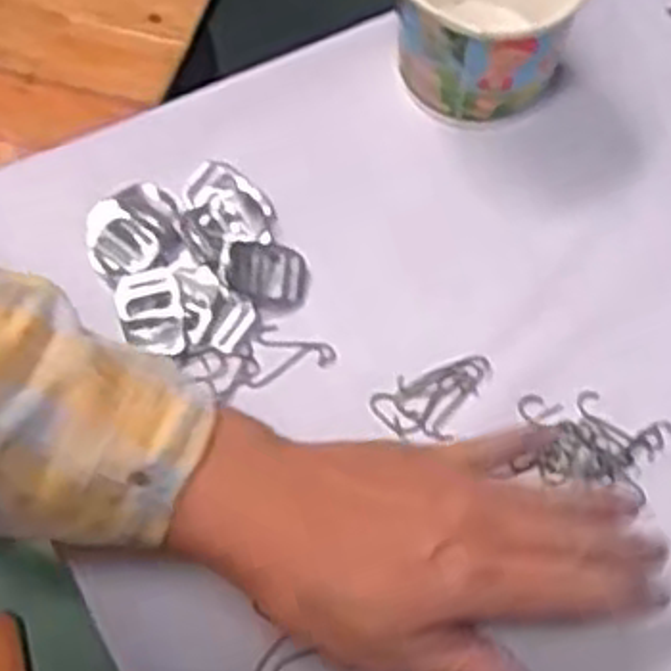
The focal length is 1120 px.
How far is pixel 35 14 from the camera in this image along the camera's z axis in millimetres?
823

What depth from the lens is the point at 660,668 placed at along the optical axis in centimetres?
43.6

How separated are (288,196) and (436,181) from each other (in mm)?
72

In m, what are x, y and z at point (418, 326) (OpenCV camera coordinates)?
(0.039, -0.004, 0.516)

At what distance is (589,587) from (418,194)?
230 mm

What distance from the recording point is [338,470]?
384 millimetres

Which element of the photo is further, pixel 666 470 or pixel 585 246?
pixel 585 246

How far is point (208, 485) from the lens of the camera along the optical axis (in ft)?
1.18

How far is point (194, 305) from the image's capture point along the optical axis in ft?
1.68

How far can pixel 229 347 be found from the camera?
51.0cm

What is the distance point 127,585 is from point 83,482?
89 mm

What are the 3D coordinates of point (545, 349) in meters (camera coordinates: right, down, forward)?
(0.096, 0.006, 0.506)

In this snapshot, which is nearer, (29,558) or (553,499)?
(553,499)

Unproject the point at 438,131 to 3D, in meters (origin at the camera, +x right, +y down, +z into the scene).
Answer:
(0.052, -0.102, 0.565)

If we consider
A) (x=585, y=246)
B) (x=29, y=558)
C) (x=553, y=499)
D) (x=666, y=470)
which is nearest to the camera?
(x=553, y=499)

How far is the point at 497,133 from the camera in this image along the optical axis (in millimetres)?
569

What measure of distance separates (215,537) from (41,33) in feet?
1.82

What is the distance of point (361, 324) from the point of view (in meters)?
0.52

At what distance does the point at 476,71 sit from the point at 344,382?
0.16 m

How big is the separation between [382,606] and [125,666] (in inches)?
4.67

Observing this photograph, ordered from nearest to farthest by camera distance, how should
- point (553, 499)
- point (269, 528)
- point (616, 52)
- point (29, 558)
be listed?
point (269, 528), point (553, 499), point (616, 52), point (29, 558)

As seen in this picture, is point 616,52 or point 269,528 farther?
point 616,52

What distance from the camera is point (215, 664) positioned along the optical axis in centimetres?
43.2
